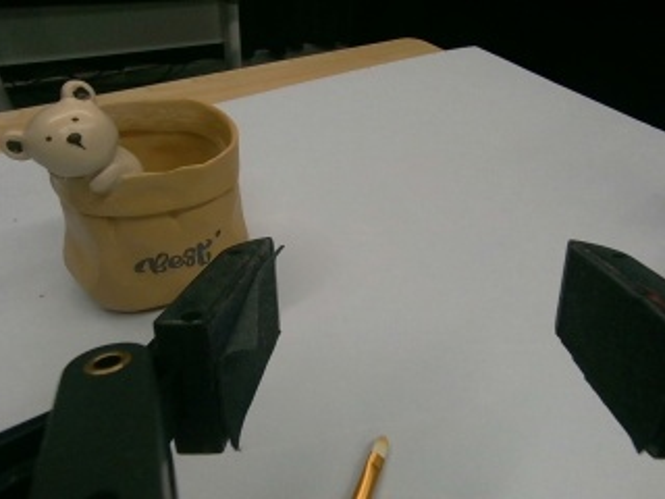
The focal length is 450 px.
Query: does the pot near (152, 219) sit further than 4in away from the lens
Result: Yes.
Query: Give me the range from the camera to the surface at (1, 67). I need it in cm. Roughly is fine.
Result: 142cm.
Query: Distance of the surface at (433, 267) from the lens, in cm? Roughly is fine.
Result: 27cm.
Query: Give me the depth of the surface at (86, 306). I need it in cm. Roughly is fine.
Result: 23cm.
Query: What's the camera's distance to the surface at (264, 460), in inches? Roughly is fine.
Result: 7in.
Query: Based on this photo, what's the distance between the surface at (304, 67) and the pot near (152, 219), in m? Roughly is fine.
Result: 0.38m.
